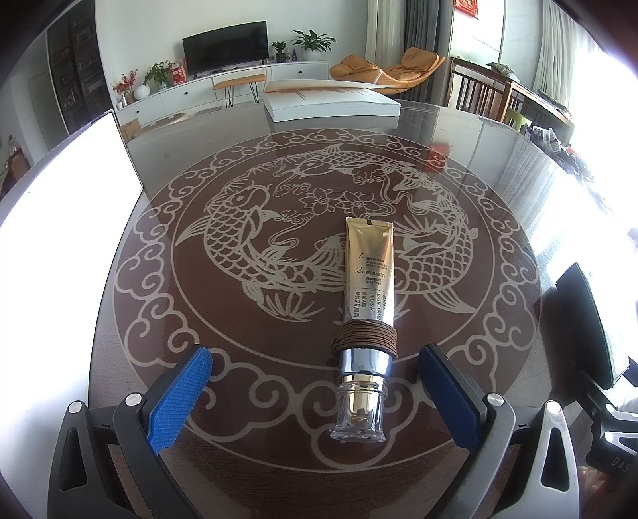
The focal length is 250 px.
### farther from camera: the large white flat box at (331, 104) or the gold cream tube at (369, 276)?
the large white flat box

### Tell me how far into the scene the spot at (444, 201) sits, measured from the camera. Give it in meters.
~0.187 m

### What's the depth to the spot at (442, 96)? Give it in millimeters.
~1621 mm

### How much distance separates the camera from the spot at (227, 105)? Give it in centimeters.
~198.7 cm

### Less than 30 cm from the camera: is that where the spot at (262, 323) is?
yes

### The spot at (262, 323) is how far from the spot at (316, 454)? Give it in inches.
~2.8 in

